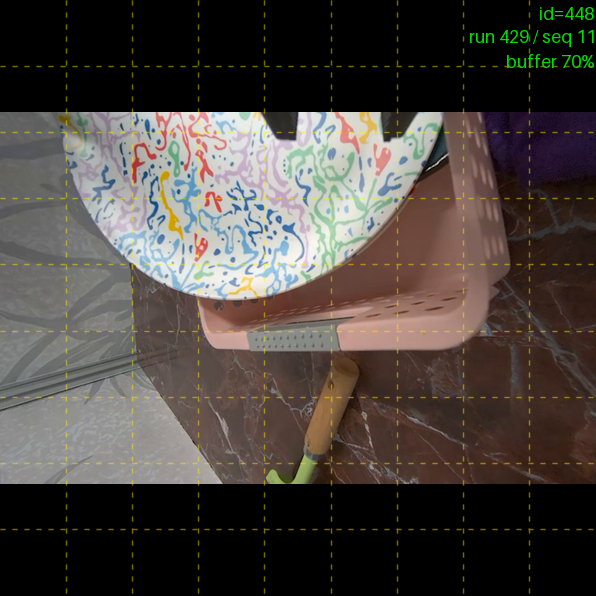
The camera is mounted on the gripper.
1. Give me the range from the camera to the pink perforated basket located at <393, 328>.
112 mm
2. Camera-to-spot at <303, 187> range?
167 mm
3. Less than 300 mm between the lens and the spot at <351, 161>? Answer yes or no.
yes
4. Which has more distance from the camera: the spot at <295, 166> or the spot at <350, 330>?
the spot at <295, 166>
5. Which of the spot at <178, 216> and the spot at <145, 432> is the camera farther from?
the spot at <145, 432>
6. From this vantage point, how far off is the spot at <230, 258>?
184 mm
